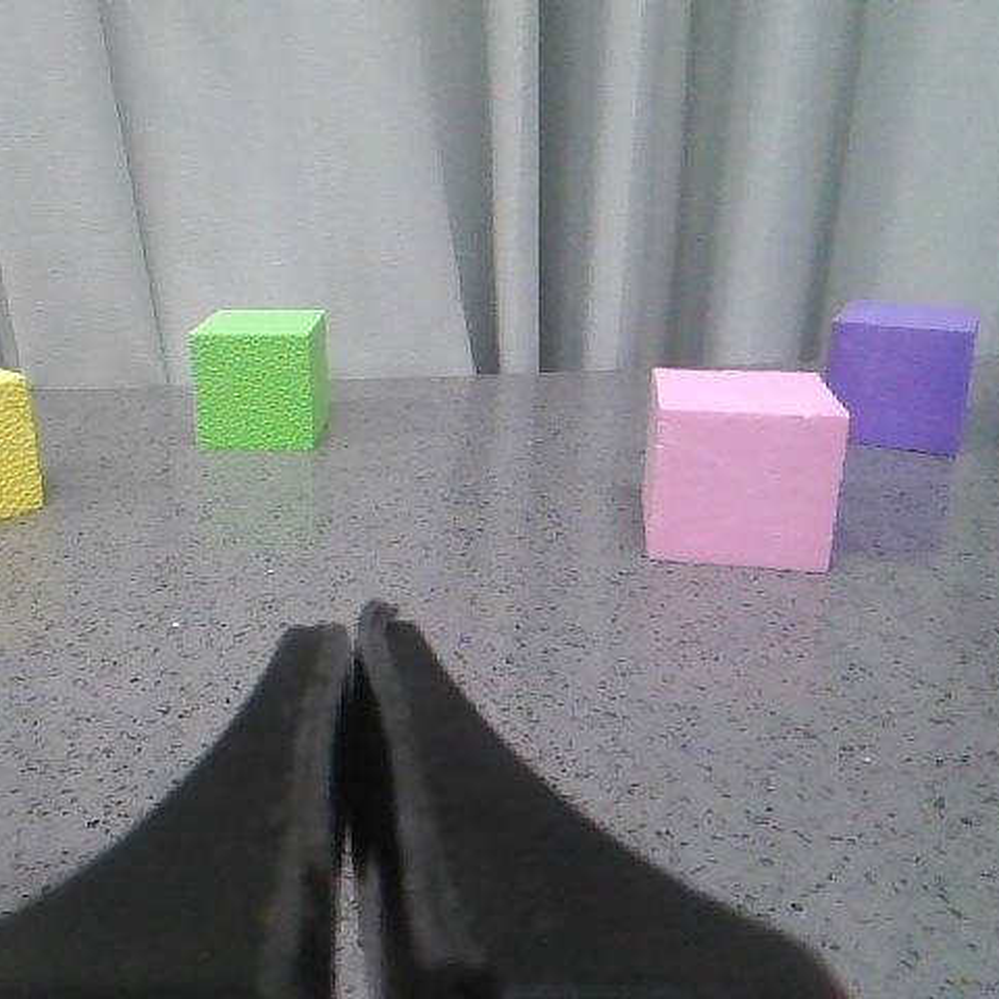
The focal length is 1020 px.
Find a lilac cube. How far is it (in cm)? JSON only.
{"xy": [900, 354], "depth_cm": 48.2}
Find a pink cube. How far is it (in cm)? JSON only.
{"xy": [748, 446], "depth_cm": 36.1}
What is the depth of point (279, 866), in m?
0.07
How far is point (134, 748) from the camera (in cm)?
27.8
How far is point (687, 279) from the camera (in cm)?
67.4
